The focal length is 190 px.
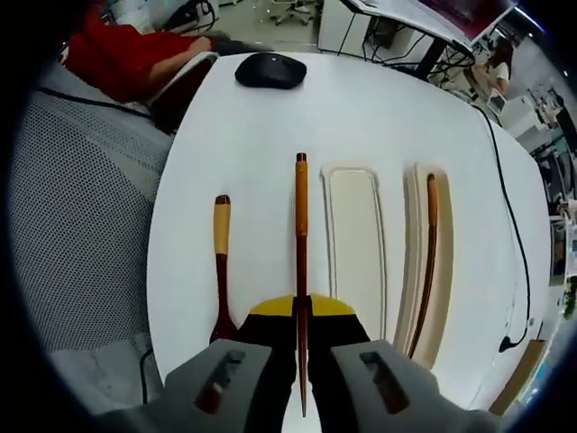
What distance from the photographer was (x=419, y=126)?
0.213 metres

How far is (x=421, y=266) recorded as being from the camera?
0.149m

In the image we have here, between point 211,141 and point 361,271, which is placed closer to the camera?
point 361,271

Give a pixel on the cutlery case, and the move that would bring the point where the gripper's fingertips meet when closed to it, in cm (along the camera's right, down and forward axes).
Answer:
[360,248], offset (4.6, -2.0, 4.2)

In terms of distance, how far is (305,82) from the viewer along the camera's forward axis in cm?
22.1

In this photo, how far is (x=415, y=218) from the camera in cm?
16.8

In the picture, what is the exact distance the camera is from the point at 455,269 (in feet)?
0.545

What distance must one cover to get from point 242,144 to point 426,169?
0.219m

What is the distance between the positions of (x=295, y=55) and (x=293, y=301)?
13.39 inches

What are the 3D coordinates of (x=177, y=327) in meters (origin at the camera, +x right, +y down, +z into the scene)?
(-0.127, 0.122, 0.140)

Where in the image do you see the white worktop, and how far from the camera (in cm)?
(360, 109), 21.2 cm

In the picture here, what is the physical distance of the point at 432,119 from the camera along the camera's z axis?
0.220 metres

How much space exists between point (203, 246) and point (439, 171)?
0.884ft

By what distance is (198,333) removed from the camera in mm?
142

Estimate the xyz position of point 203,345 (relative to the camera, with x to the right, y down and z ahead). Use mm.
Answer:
(-96, 136, 138)

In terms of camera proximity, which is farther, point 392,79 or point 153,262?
point 392,79

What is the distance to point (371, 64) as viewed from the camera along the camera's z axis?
9.69 inches

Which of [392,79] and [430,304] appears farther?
[392,79]

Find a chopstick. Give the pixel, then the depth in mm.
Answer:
(301,244), 125 mm
